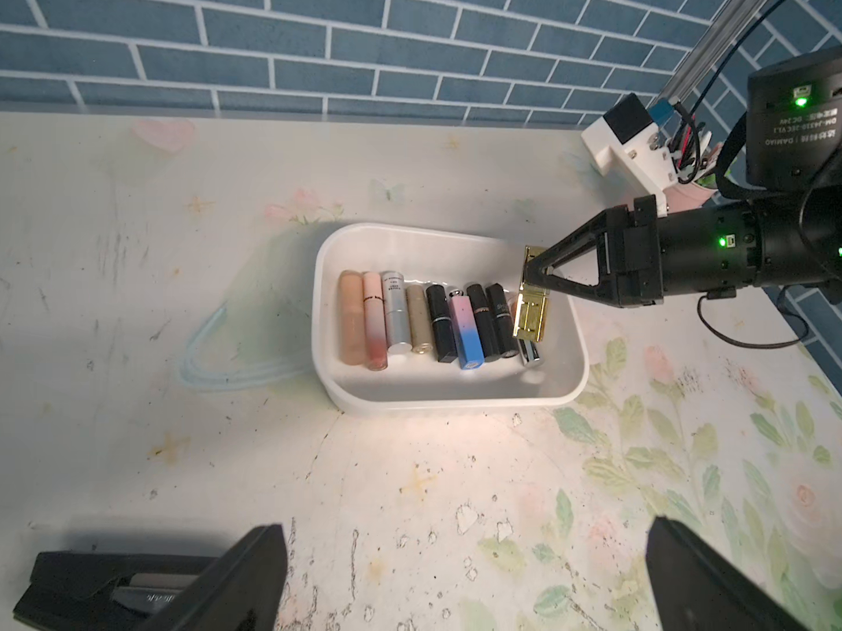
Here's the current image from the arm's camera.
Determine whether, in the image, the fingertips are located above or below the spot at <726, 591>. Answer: above
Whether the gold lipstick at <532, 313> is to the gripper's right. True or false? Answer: true
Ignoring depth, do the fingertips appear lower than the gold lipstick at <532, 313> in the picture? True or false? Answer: true
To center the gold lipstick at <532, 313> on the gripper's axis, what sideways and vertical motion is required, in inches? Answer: right by 2 in, down by 3 in
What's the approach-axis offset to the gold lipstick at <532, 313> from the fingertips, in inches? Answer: 9 in
